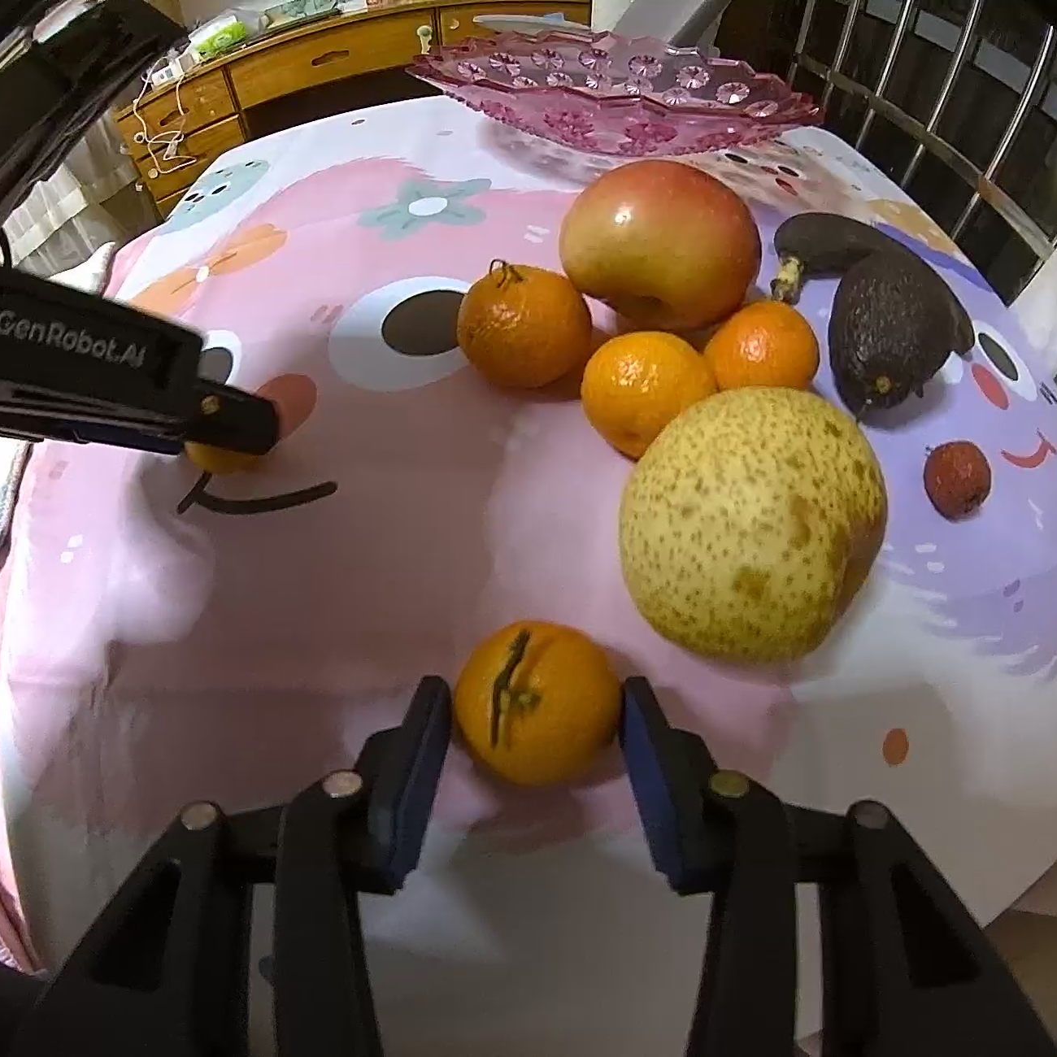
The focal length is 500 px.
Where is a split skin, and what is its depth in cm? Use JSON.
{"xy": [536, 703], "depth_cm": 10.1}
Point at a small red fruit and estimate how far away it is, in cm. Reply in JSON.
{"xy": [956, 479], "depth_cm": 13.6}
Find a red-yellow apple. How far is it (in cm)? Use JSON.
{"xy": [657, 232], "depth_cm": 11.5}
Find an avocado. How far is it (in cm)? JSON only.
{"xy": [890, 324], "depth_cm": 13.3}
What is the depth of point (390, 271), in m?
0.19
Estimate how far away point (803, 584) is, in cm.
8.4
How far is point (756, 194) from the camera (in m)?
0.23
